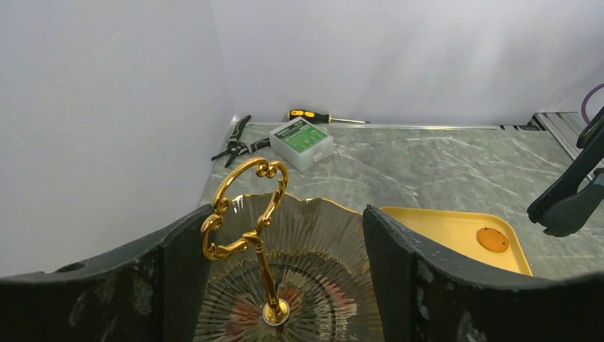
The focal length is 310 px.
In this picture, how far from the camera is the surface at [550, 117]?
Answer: 27.0 in
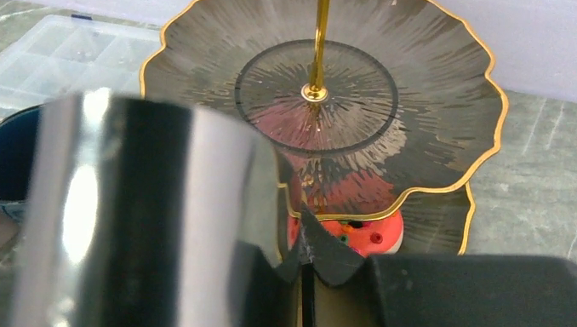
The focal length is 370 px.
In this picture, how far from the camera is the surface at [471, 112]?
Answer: 8.3 in
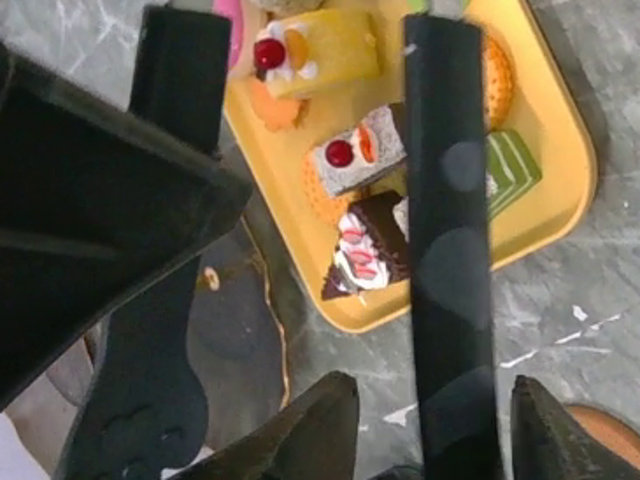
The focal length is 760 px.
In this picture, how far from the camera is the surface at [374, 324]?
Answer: 17.6 in
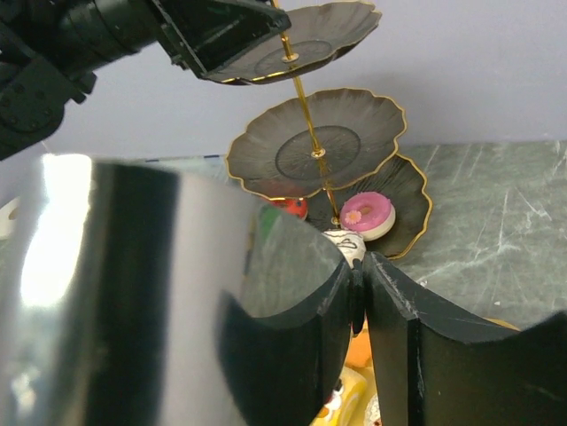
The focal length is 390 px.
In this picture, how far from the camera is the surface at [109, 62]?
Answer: 13.2 in
